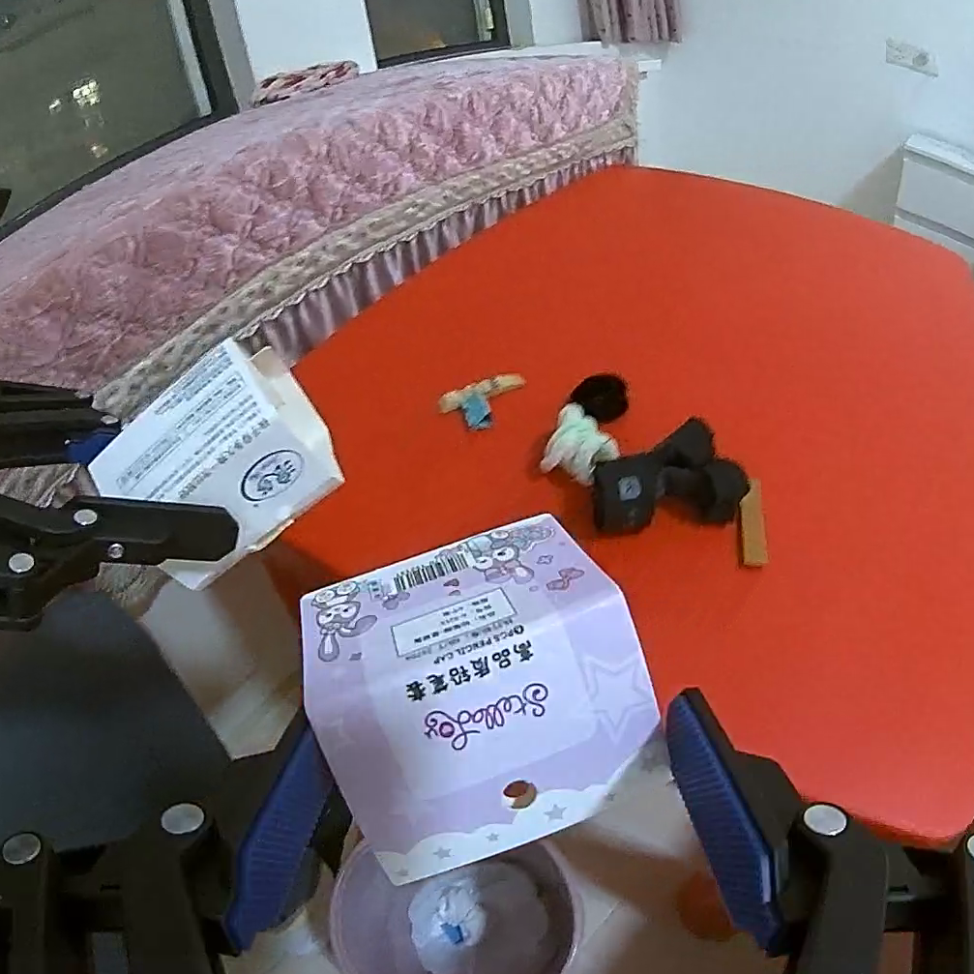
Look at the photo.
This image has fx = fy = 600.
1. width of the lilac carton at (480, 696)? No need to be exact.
Just about 6 cm.
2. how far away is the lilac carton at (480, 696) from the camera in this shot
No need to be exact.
It's 11 cm away.
